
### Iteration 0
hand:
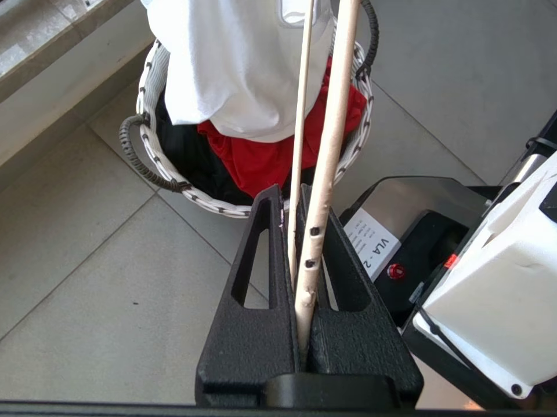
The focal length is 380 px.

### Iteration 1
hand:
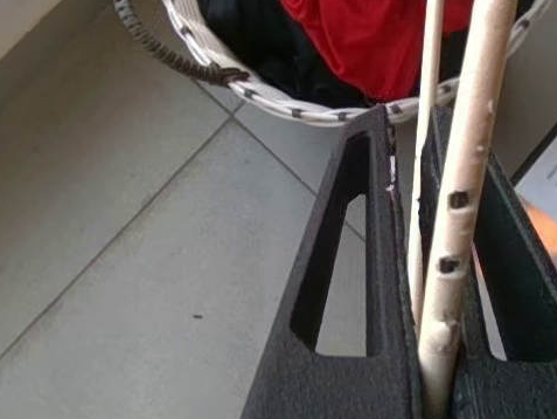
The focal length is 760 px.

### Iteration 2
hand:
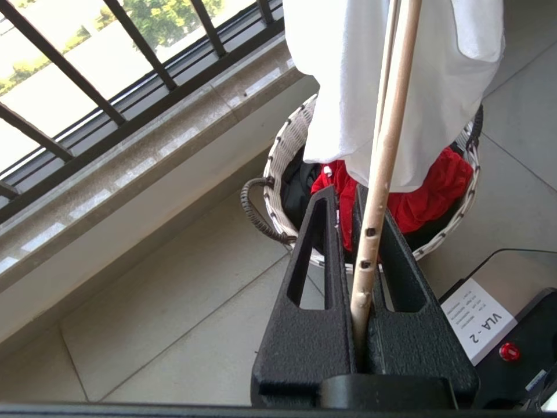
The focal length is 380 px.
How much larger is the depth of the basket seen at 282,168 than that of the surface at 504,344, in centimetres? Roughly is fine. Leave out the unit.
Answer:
16
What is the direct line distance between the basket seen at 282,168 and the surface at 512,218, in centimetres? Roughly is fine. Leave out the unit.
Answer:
62
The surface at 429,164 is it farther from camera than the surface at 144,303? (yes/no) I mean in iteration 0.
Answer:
yes
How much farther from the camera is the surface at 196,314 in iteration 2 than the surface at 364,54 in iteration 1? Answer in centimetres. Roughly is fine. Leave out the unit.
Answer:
34
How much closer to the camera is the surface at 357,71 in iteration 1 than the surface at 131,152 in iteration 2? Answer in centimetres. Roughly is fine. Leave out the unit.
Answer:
22
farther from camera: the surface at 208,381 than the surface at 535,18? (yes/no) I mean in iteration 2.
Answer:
no
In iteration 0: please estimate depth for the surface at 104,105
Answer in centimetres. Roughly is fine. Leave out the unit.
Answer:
91
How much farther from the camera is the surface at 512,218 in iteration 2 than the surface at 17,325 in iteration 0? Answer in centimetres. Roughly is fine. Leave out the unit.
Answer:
13
